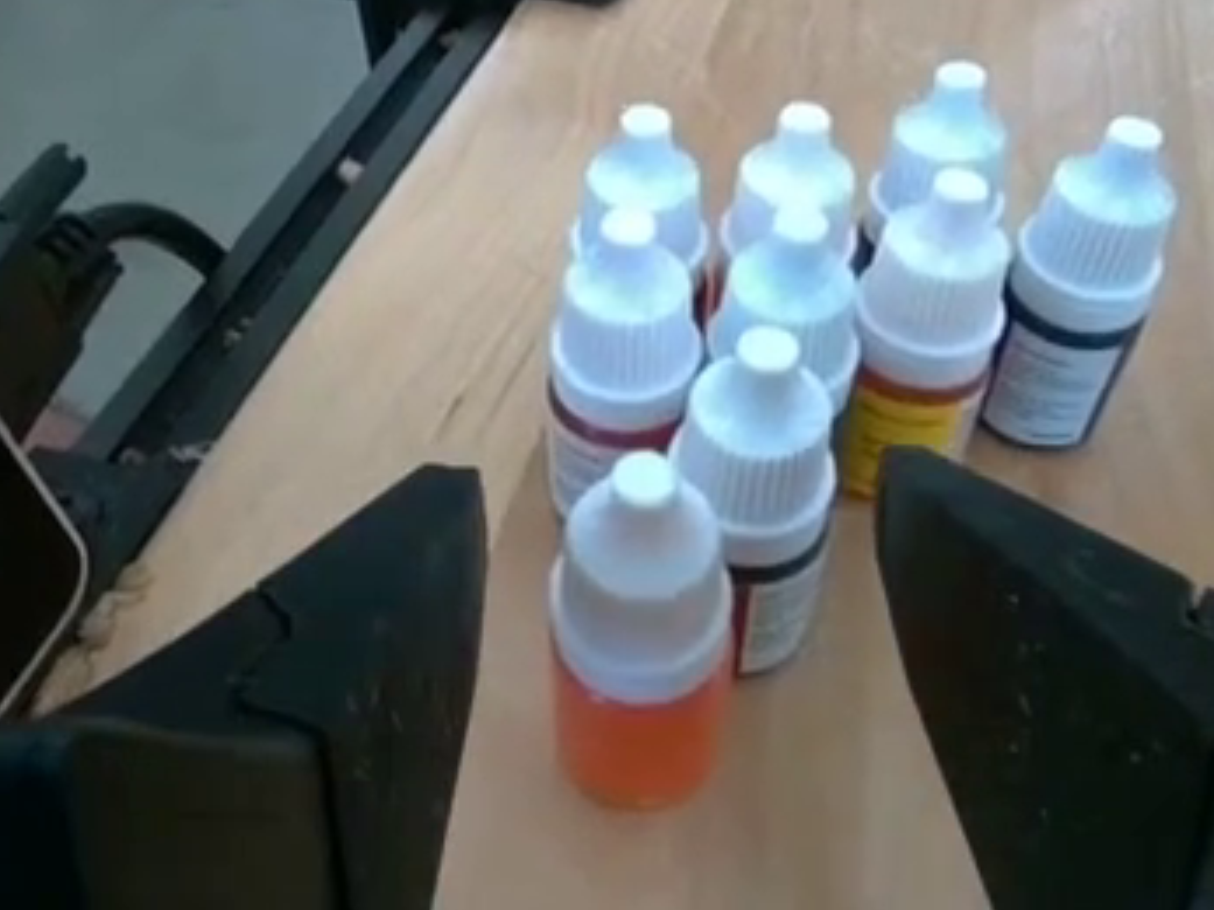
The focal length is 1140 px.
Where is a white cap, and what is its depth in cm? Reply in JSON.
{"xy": [634, 586], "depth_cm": 10.0}
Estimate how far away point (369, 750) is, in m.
0.066
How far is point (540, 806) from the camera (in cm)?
12.6
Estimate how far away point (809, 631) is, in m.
0.140
